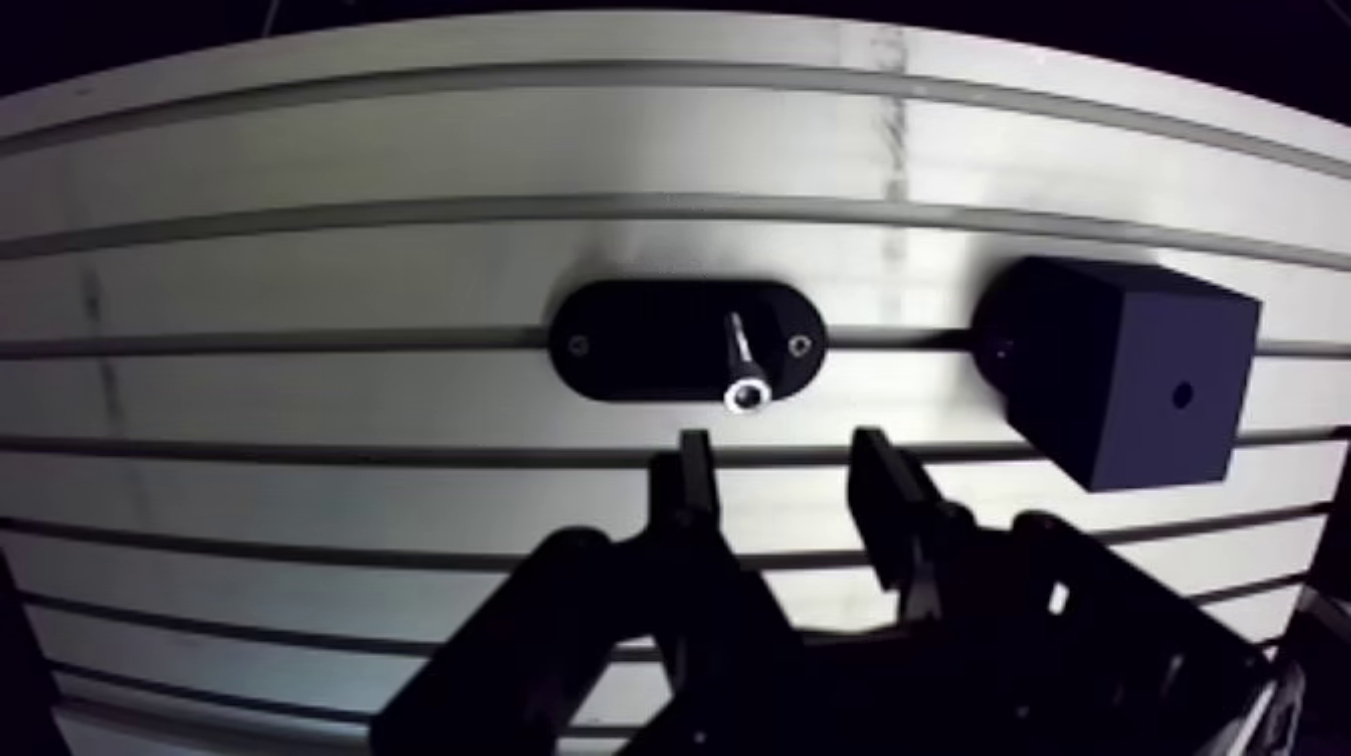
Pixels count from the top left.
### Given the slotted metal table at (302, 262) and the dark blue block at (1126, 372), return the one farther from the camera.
The slotted metal table

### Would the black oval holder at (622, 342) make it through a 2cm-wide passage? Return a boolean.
False

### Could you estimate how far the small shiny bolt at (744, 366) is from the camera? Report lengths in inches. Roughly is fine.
10in

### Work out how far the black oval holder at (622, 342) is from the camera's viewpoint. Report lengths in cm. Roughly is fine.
28cm

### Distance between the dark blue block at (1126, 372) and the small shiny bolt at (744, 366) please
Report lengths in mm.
135mm

